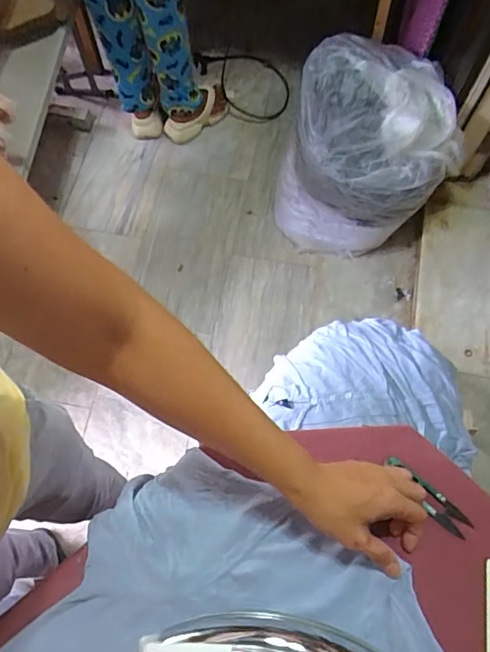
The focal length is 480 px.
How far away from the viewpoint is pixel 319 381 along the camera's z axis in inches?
32.56

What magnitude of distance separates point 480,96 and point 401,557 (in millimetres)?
1361

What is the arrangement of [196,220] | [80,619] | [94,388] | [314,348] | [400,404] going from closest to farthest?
[80,619]
[400,404]
[314,348]
[94,388]
[196,220]

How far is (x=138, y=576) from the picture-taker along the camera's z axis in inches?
18.23

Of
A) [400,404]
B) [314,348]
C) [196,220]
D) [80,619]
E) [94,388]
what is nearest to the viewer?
[80,619]

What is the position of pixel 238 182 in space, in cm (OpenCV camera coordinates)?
(-2.1, -48.6, 166.6)

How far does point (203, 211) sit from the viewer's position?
1602 millimetres

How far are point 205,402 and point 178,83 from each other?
1.46m

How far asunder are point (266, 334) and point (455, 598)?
1.14 metres

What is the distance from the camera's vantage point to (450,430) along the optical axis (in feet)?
2.63

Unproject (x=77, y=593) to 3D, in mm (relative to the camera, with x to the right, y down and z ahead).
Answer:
(-167, 268, 457)

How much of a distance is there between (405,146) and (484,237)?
41.4 centimetres

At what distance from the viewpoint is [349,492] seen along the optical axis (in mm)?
429

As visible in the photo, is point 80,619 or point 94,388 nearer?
point 80,619

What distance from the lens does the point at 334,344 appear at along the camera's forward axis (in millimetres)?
892

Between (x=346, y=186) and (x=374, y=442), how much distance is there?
0.93 m

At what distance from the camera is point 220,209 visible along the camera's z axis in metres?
1.58

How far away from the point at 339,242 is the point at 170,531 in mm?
1215

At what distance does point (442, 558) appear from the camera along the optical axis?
0.46 m

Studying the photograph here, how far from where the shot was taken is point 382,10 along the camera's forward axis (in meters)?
1.73

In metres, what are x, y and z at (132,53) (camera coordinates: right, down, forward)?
(-0.346, -0.832, 1.515)

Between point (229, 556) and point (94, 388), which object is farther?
point (94, 388)

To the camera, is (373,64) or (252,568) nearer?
(252,568)
